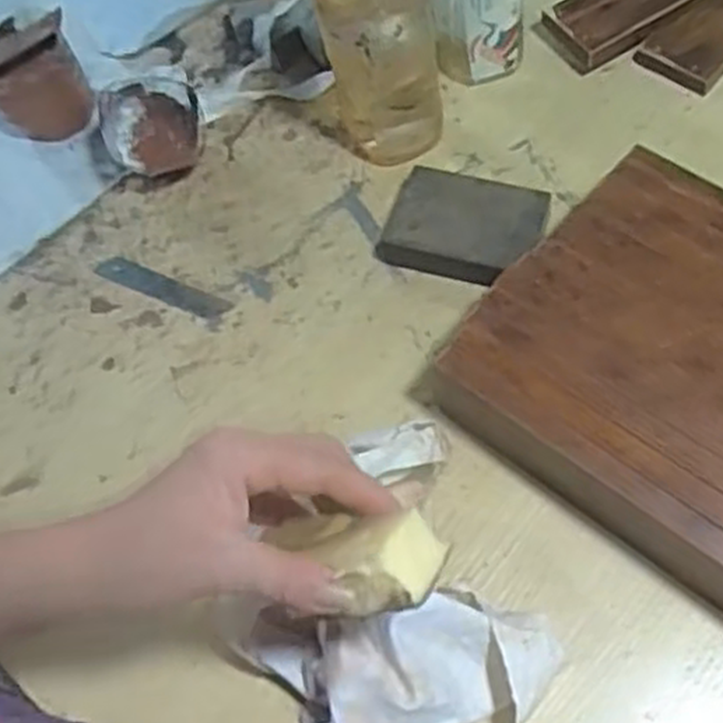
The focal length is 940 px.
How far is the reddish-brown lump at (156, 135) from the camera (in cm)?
67.0
